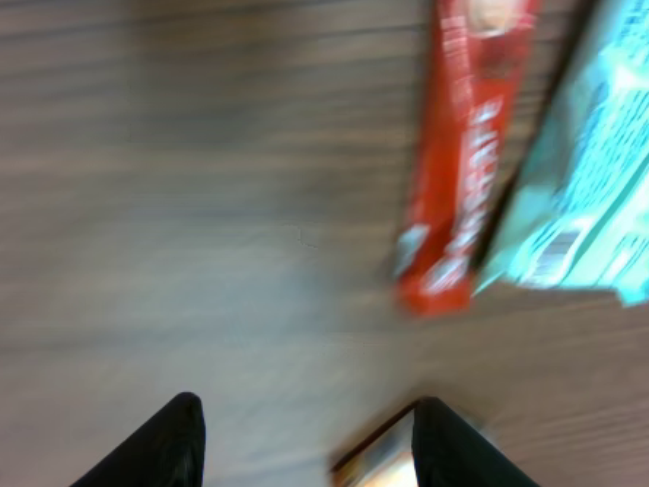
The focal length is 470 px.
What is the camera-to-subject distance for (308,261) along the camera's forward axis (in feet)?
0.561

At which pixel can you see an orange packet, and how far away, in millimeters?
(379, 474), 230 millimeters

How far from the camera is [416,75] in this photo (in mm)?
140

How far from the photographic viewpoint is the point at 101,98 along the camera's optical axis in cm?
12.9

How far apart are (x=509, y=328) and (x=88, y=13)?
7.63 inches

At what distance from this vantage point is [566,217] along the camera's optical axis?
0.494 feet

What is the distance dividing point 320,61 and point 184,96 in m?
0.039

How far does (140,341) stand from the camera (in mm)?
179

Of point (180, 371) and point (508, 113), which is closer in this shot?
point (508, 113)

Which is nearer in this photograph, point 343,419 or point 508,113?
point 508,113

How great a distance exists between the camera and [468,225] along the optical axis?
16.1 centimetres

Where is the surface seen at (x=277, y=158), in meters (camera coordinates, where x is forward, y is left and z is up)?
(0.147, 0.015, 0.027)

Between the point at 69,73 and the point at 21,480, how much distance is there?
19.2cm

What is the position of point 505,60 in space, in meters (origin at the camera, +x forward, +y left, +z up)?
(0.132, -0.050, 0.051)

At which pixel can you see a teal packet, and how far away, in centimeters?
(646, 147), 13.9 centimeters

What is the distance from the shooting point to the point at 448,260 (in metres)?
0.168

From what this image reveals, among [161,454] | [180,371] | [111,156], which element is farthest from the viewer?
[180,371]

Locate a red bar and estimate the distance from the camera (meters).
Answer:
[464, 147], 0.146 meters

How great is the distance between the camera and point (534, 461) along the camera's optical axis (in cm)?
27.7
